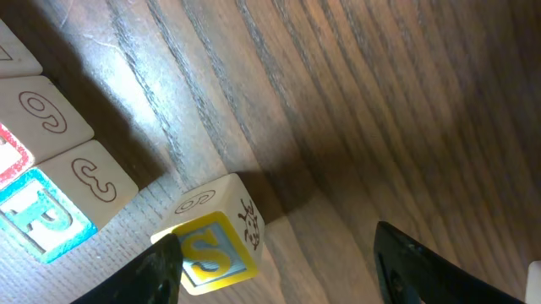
Query: What lateral offset separates the block located at (215, 222) from the gripper's fingertips? Roughly is fine.
Result: 2 centimeters left
Query: Camera-to-block located at (215, 222) range?
A: 9 centimeters
B: 88 centimeters
C: 42 centimeters
D: 20 centimeters
Result: A
